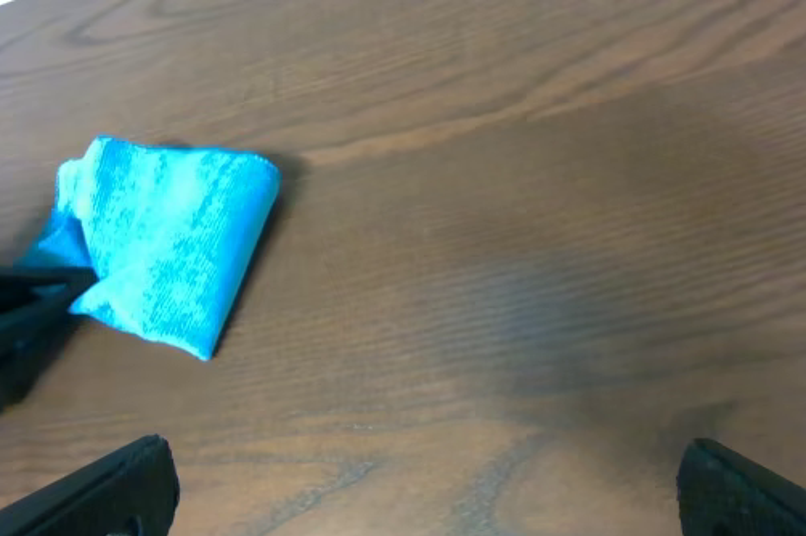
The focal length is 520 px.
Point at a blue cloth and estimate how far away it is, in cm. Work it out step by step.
Position in the image: (161, 209)
Endpoints: (109, 325), (181, 150)
Apparent span = √((181 − 109)² + (325 − 150)²) = 189 px
Physical span ≈ 11.5 cm
Depth = focal length × physical span ÷ apparent span = 520 × 11.5 ÷ 189 = 31.6 cm
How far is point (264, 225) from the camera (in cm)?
32.6
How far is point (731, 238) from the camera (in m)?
0.249
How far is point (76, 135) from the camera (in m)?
0.418
